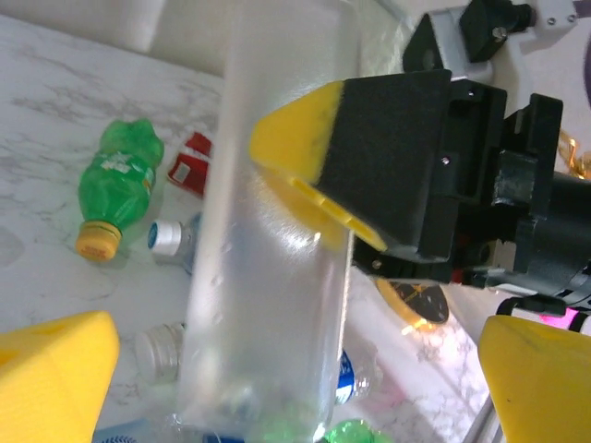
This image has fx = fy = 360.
Sweeping across the picture rightward, which of the orange cap near (98, 242) or the frosted white bottle near (268, 230) gets touched last?
a) the frosted white bottle
b) the orange cap

a

Shifting the frosted white bottle near (268, 230) which way, left or right in the camera view, would widen the horizontal gap between it and the orange cap near (98, 242)?
a) left
b) right

b

If the orange cap near (98, 242) and the frosted white bottle near (268, 230) were lined up directly in front of the lens without changing how far each is from it, which would stay fully visible, the orange cap near (98, 242) or the frosted white bottle near (268, 230)?
a) the orange cap
b) the frosted white bottle

b

When rendering a z-buffer whose values increase with distance from the camera, which has the smaller value, the orange cap near (98, 242) or the frosted white bottle near (268, 230)?
a) the orange cap
b) the frosted white bottle

b

